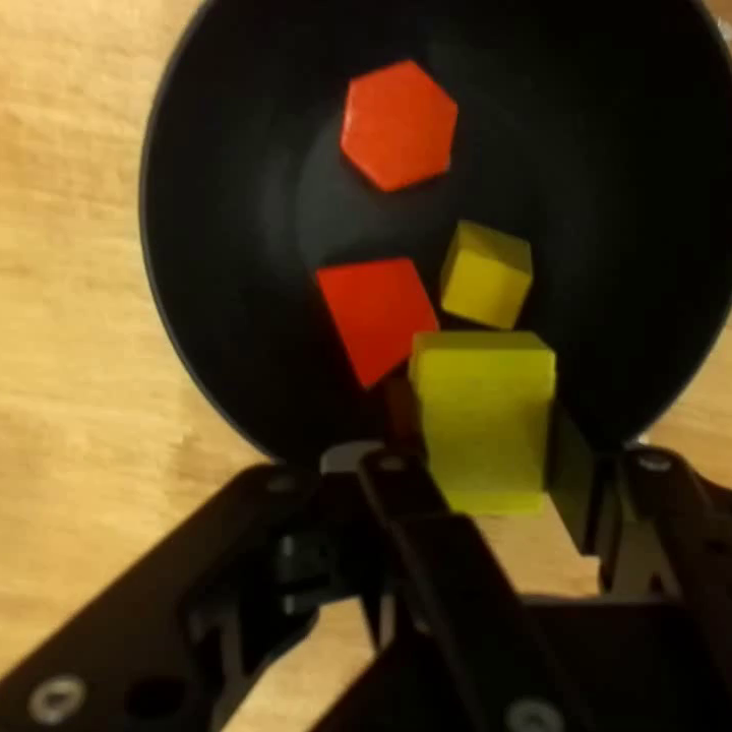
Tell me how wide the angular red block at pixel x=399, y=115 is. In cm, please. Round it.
4

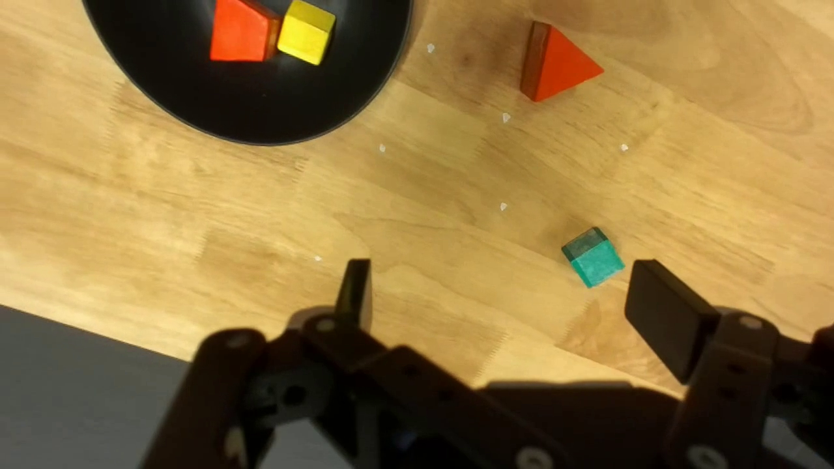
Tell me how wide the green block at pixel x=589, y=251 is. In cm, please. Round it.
3

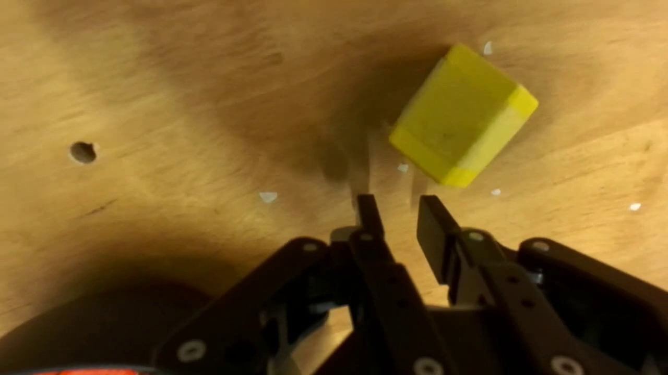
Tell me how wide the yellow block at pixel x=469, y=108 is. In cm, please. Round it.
4

